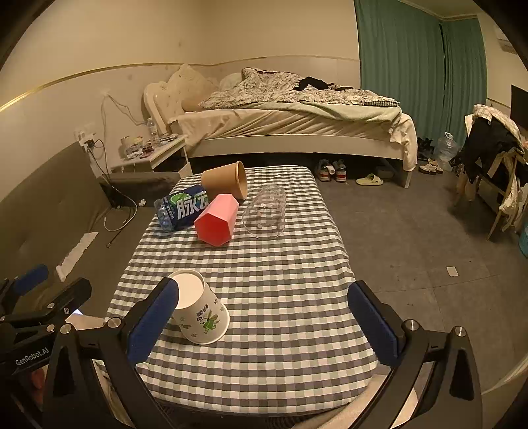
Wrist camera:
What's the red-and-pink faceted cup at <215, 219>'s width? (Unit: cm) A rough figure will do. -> Roughly 6 cm
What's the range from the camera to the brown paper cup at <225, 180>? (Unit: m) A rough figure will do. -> Roughly 0.41 m
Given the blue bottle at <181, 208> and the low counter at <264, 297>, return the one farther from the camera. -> The blue bottle
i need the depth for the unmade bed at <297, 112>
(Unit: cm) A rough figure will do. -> Roughly 124 cm
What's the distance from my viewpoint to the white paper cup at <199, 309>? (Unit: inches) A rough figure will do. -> Roughly 7 in
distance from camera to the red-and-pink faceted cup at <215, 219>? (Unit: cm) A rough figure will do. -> Roughly 32 cm
